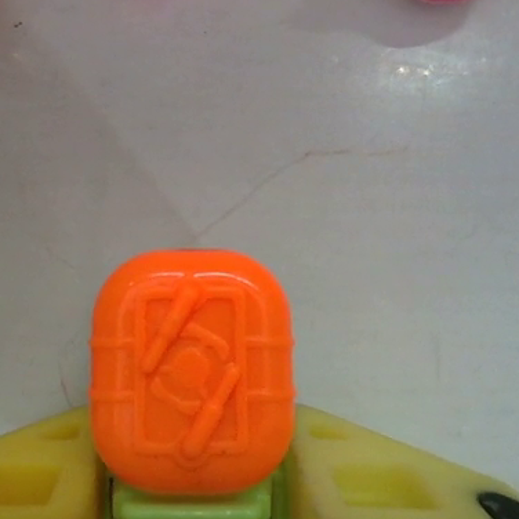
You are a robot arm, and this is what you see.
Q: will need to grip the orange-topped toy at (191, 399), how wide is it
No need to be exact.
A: 24 millimeters
